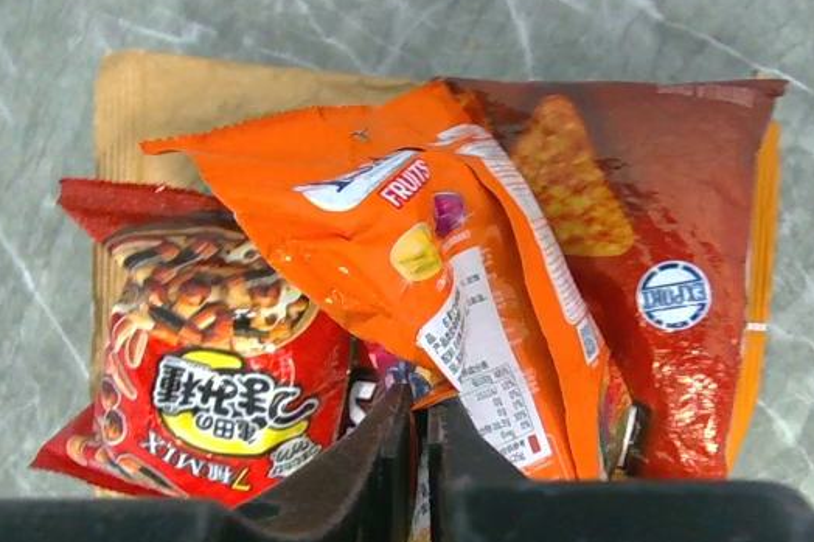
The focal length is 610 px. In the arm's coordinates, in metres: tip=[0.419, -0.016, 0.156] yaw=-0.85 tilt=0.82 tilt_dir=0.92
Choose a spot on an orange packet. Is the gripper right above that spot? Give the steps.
Orange packet: at (435, 267)
Going straight down, the gripper lands at: (446, 383)
Error right in the picture: about -0.004 m
Error up in the picture: about 0.032 m
Picture right, in the arm's axes = (cos(yaw), sin(yaw)) = (cos(-0.85), sin(-0.85)) = (0.660, -0.751)
Picture up, in the arm's axes = (-sin(yaw), cos(yaw)) = (0.751, 0.660)
Move = error right * picture right + error up * picture up = -0.004 * (0.660, -0.751) + 0.032 * (0.751, 0.660) = (0.021, 0.024) m
New position = tip + move = (0.419, -0.016) + (0.021, 0.024) = (0.440, 0.008) m
Distance to move = sqrt(0.021^2 + 0.024^2) = 0.032 m
Lined up (within 0.02 m)? 0.032 >= 0.02, so no
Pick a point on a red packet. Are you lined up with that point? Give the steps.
Red packet: at (204, 361)
Going straight down, the gripper lands at: (446, 383)
Error right in the picture: about -0.079 m
Error up in the picture: about 0.002 m
Picture right, in the arm's axes = (cos(yaw), sin(yaw)) = (cos(-0.85), sin(-0.85)) = (0.660, -0.751)
Picture up, in the arm's axes = (-sin(yaw), cos(yaw)) = (0.751, 0.660)
Move = error right * picture right + error up * picture up = -0.079 * (0.660, -0.751) + 0.002 * (0.751, 0.660) = (-0.051, 0.061) m
New position = tip + move = (0.419, -0.016) + (-0.051, 0.061) = (0.368, 0.045) m
Distance to move = sqrt((-0.051)^2 + 0.061^2) = 0.080 m
Lined up (within 0.02 m)? 0.080 >= 0.02, so no
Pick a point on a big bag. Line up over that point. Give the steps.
Big bag: at (668, 297)
Going straight down, the gripper lands at: (446, 383)
Error right in the picture: about 0.065 m
Error up in the picture: about 0.023 m
Picture right, in the arm's axes = (cos(yaw), sin(yaw)) = (cos(-0.85), sin(-0.85)) = (0.660, -0.751)
Picture up, in the arm's axes = (-sin(yaw), cos(yaw)) = (0.751, 0.660)
Move = error right * picture right + error up * picture up = 0.065 * (0.660, -0.751) + 0.023 * (0.751, 0.660) = (0.060, -0.034) m
New position = tip + move = (0.419, -0.016) + (0.060, -0.034) = (0.479, -0.050) m
Distance to move = sqrt(0.060^2 + (-0.034)^2) = 0.069 m
Lined up before moving (within 0.02 m)? 0.069 >= 0.02, so no
